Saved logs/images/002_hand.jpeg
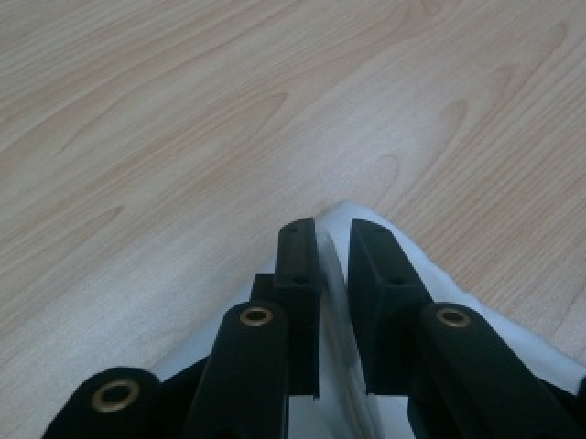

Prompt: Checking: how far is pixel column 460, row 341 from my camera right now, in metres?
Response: around 0.062 meters

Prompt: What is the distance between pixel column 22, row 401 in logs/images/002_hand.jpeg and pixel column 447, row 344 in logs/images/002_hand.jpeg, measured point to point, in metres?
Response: around 0.165 meters

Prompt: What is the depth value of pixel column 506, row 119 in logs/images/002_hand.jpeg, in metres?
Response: around 0.197 meters

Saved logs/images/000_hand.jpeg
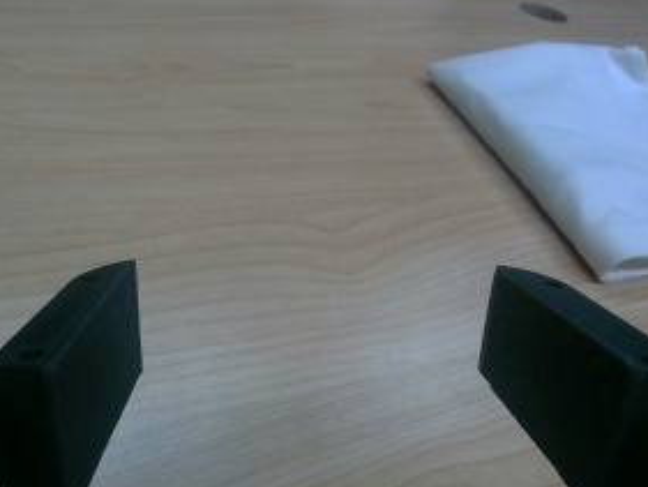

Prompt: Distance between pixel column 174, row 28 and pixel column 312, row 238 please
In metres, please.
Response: around 0.223 meters

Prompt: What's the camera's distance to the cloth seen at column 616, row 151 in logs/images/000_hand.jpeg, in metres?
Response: around 0.303 meters

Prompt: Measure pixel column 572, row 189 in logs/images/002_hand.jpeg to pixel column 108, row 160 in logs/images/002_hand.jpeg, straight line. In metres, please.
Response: around 0.219 meters

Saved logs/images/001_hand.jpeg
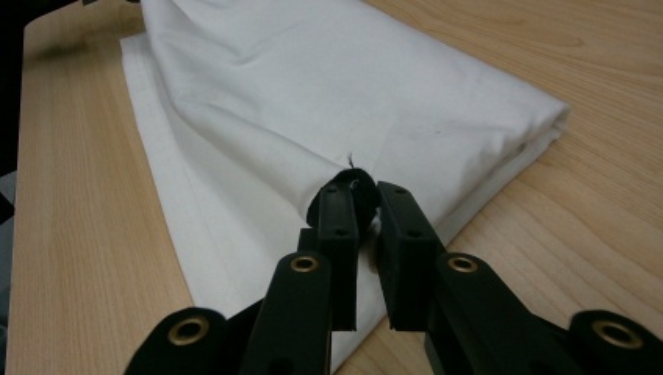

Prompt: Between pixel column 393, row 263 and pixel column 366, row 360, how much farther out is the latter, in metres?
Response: around 0.040 meters

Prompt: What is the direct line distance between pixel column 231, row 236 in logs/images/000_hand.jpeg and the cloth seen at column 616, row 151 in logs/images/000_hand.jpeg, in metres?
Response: around 0.226 meters

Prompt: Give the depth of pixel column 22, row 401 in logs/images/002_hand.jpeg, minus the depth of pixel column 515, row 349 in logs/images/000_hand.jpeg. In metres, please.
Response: 0.058 meters

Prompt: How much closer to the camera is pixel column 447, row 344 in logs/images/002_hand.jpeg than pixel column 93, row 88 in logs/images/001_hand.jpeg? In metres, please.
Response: 0.240 meters

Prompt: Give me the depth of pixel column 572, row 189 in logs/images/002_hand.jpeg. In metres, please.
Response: around 0.182 meters

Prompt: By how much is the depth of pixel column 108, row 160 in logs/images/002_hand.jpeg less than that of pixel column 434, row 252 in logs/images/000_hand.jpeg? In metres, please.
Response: 0.045 meters

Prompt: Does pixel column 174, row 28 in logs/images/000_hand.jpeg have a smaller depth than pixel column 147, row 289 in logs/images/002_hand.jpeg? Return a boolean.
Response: false

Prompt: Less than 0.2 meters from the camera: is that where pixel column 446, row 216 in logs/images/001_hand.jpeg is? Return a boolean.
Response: true

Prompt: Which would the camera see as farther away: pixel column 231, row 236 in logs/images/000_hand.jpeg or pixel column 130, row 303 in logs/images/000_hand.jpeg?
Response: pixel column 231, row 236 in logs/images/000_hand.jpeg

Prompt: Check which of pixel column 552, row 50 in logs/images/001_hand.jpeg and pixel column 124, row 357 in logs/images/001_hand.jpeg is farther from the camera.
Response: pixel column 552, row 50 in logs/images/001_hand.jpeg

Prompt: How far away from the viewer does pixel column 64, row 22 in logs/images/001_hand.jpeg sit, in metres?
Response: around 0.431 meters

